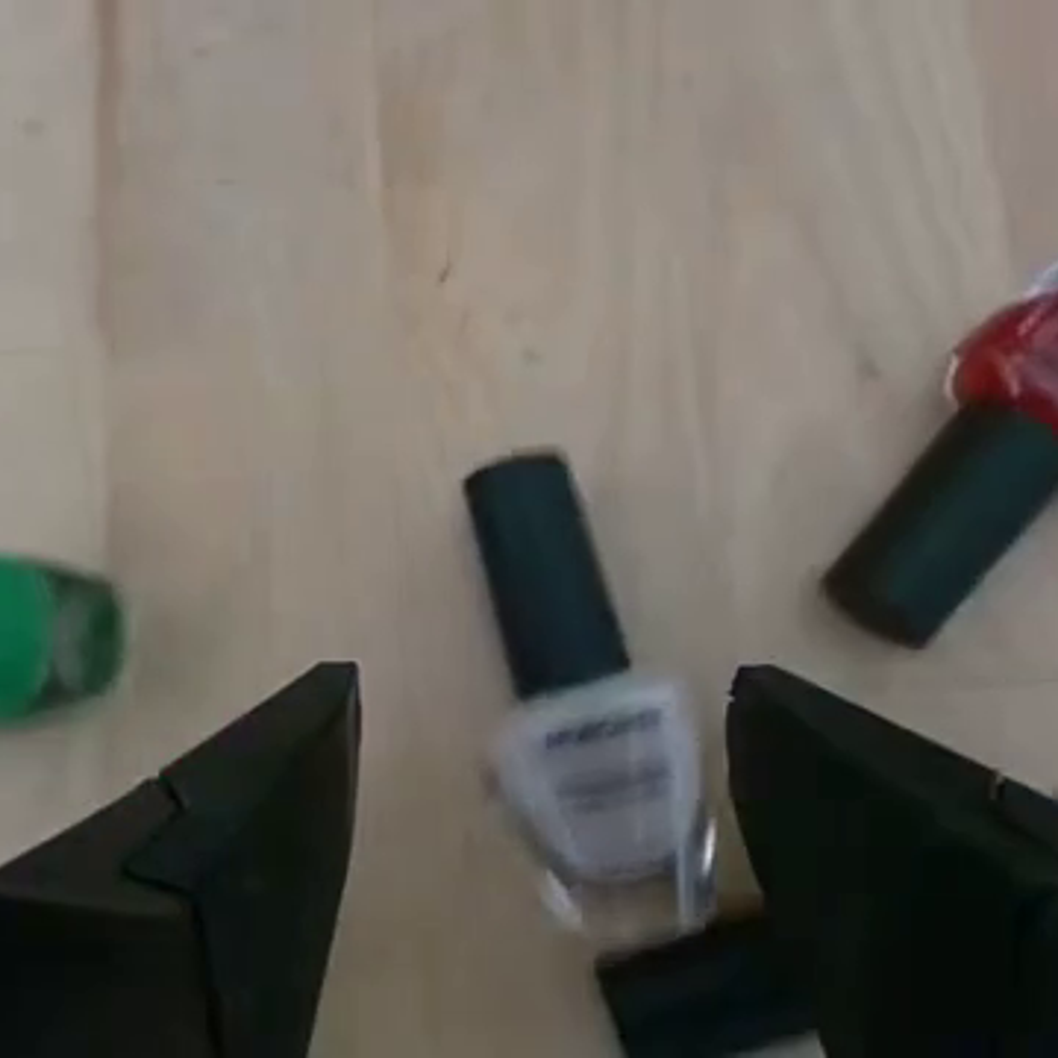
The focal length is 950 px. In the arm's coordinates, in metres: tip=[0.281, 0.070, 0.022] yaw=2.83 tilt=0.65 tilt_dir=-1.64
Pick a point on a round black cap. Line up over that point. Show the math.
Round black cap: pixel (562, 633)
Spot straight below the gripper: (543, 700)
Error right in the picture: about 0.003 m
Error up in the picture: about 0.008 m
Picture right, in the arm's axes = (cos(yaw), sin(yaw)) = (cos(2.83), sin(2.83)) = (-0.952, 0.307)
Picture up, in the arm's axes = (-sin(yaw), cos(yaw)) = (-0.307, -0.952)
Move = error right * picture right + error up * picture up = 0.003 * (-0.952, 0.307) + 0.008 * (-0.307, -0.952) = (-0.005, -0.007) m
New position = tip + move = (0.281, 0.070) + (-0.005, -0.007) = (0.276, 0.063) m
Distance to move = sqrt((-0.005)^2 + (-0.007)^2) = 0.009 m
Lined up before the move (within 0.02 m)? 0.009 < 0.02, so yes
